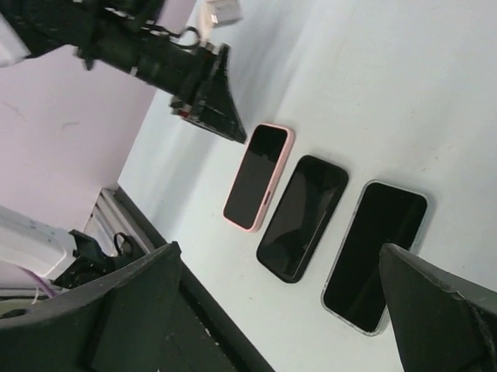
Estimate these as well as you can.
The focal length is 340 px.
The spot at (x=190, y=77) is 14.1 centimeters above the tabletop.
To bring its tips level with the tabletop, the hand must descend 22.3 centimeters.
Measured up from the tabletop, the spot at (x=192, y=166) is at 0.0 centimeters.
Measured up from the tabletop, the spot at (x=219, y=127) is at 8.2 centimeters.
